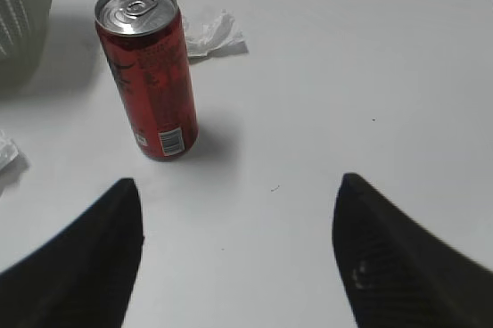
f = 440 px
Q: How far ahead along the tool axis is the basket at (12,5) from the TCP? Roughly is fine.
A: 0.28 m
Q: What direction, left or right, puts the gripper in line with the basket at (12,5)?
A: left
